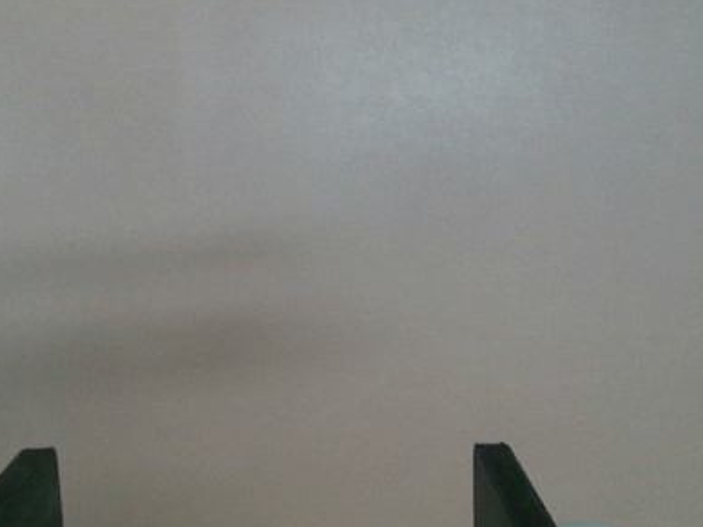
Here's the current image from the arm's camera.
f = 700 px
Tell me which of the surface at <607, 417> and the surface at <37, 8> is more distant from the lens. -> surface at <607, 417>
Please verify whether the lens is less than 300 millimetres from the surface at <276, 368>. Answer yes or no. -> no
how far away is the surface at <542, 185> from the camera in this shot
[millimeters] A rough figure will do. Leave out the unit. -> 658
Looking at this photo, what's the depth of the surface at <404, 29>? [millimeters] A rough figure will do. Leave out the unit. -> 627
Guess how far the surface at <89, 440> is from the lens. [millimeters] A rough figure will do. Leave out the unit. -> 680
Along the viewing direction, how far away is the surface at <508, 163>? [millimeters] A rough figure will do. Leave out the unit. -> 653
How far would I have to move to get from the surface at <276, 368> to the surface at <89, 440> in a straight line? [millimeters] A rough figure will do. Leave out the unit. -> 194
